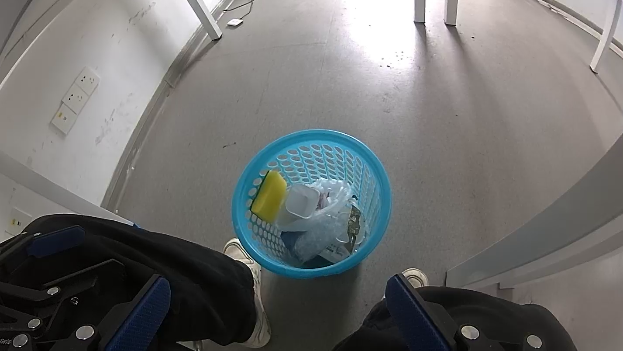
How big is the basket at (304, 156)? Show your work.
Actual span ≈ 26.8 cm
Edges: (232, 213), (391, 193)
Span in pixels = √((391 - 232)² + (213 - 193)²) = 160 px
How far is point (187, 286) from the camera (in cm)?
34.3
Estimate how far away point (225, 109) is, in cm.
95.1
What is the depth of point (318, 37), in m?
0.977
